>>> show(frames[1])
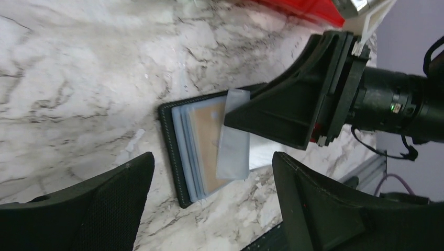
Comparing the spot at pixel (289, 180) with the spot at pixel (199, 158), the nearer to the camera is the spot at pixel (289, 180).
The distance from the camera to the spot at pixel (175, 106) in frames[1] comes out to 20.8cm.
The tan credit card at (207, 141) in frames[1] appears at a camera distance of 22.3cm.
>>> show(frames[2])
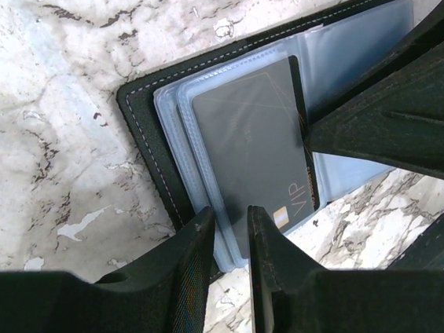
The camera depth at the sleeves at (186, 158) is 13.9cm.
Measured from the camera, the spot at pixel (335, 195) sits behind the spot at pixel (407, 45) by 5.0cm.
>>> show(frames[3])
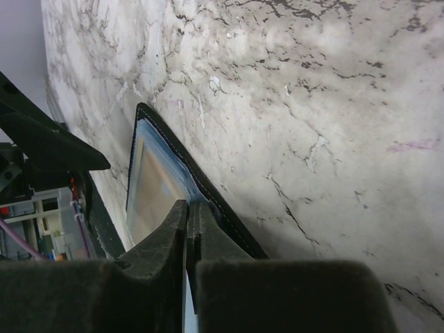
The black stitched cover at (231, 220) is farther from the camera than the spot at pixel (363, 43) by 5.6cm.
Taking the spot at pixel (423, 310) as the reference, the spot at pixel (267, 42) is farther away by 2.7cm.
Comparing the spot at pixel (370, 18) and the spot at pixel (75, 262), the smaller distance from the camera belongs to the spot at pixel (75, 262).
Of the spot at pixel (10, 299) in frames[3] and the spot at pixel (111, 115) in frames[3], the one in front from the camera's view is the spot at pixel (10, 299) in frames[3].
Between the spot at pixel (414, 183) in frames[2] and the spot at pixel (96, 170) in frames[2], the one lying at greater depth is the spot at pixel (414, 183) in frames[2].
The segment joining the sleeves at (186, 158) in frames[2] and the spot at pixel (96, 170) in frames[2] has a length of 3.4cm.
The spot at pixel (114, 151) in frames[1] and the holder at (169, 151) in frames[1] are 4.7cm apart.
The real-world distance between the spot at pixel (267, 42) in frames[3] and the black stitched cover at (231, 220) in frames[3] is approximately 7.4cm.
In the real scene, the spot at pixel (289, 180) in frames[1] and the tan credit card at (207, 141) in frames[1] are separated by 12.2cm, point to point.
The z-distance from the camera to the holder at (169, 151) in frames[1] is 20.9cm.
